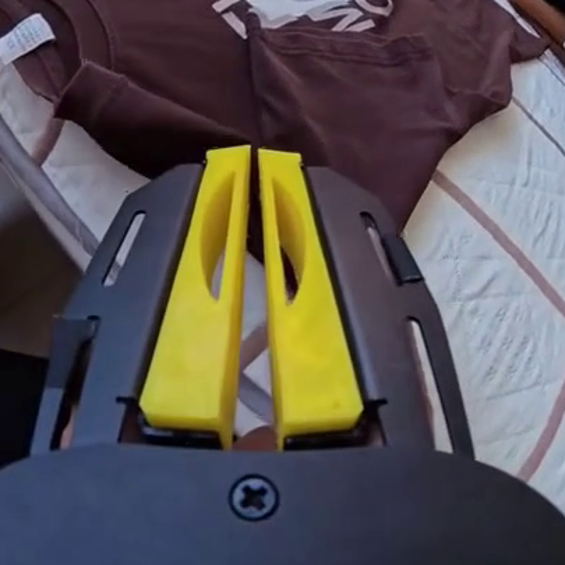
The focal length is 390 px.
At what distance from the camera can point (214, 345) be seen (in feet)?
0.238

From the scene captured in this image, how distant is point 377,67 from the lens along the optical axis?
25.4 cm

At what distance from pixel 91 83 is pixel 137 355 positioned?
183 mm

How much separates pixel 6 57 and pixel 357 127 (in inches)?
10.01

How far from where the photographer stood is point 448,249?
235 millimetres

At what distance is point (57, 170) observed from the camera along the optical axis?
8.79 inches

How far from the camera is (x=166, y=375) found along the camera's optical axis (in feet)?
0.225

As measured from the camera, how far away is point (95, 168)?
0.707ft

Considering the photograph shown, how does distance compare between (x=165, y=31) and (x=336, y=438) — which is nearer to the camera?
(x=336, y=438)

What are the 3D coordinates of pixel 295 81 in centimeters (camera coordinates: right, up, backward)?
(0.9, 12.3, -22.1)

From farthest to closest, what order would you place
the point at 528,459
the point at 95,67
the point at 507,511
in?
the point at 528,459 → the point at 95,67 → the point at 507,511

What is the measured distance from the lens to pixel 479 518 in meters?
0.050

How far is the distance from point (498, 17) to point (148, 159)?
20.43 inches

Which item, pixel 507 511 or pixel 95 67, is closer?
pixel 507 511

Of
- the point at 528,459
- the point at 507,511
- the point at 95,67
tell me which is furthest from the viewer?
the point at 528,459

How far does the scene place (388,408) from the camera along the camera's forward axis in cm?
6.7

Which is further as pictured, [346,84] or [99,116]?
[346,84]

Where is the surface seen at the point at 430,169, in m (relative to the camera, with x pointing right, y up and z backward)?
(0.096, 0.069, -0.234)

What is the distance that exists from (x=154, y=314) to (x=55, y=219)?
0.232m

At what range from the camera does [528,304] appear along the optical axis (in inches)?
9.63

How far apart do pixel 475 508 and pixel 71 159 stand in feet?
0.846

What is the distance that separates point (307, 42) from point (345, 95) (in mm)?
50

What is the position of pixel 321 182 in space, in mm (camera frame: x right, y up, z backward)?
(11, 27, -103)
